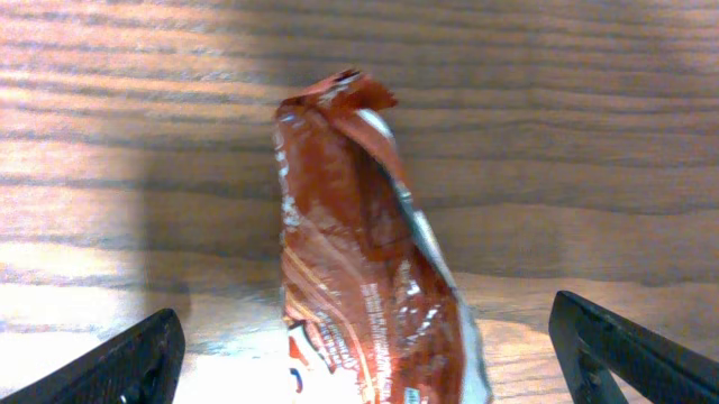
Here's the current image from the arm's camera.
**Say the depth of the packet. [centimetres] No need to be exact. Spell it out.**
Nine centimetres

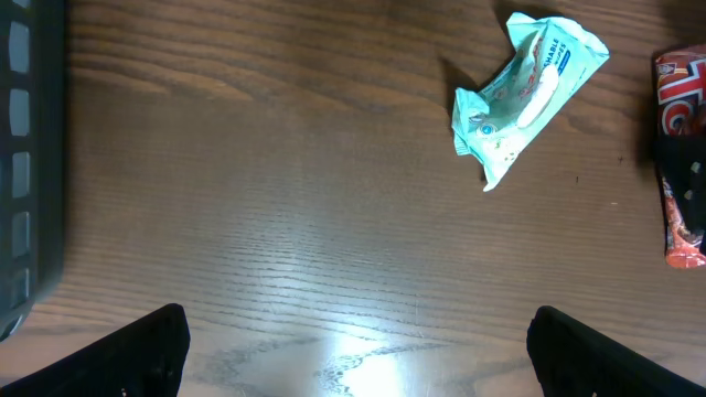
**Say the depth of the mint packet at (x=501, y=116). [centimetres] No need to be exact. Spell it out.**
Twenty-four centimetres

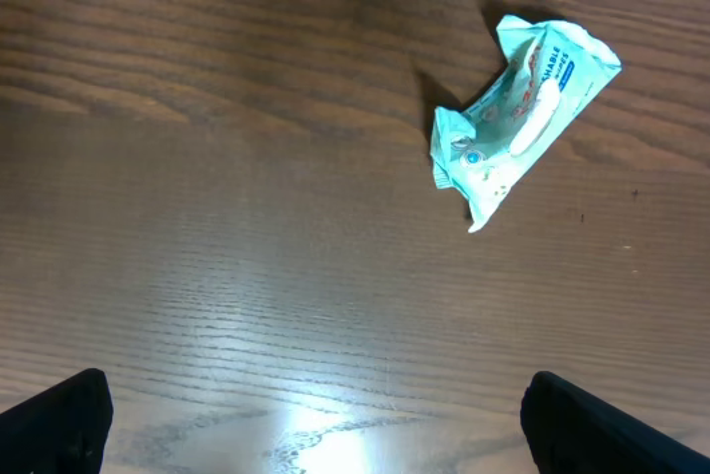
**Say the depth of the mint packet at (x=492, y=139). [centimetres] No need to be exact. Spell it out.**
Twenty-four centimetres

